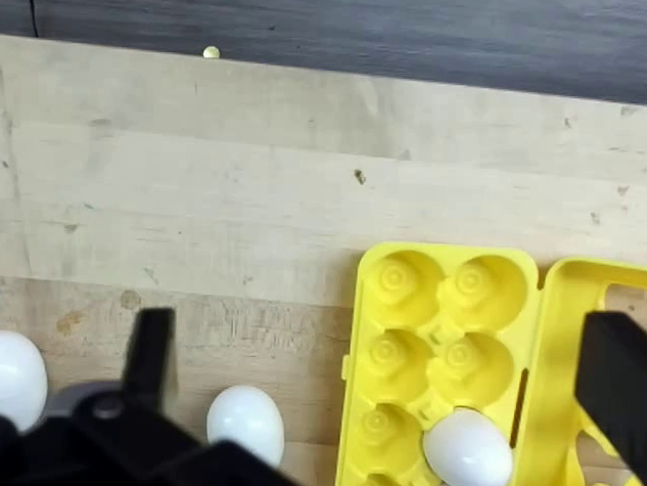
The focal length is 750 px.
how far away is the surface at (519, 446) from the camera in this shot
46.3 cm.
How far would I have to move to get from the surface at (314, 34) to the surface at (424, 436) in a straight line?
102.7 cm.
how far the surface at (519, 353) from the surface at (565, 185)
10.2 cm.
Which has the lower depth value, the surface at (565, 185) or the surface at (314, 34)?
The surface at (565, 185).
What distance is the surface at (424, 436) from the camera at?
46.0 cm.
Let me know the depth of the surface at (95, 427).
10.6 cm.
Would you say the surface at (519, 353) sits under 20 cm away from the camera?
No.
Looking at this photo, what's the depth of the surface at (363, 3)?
135.6 cm.
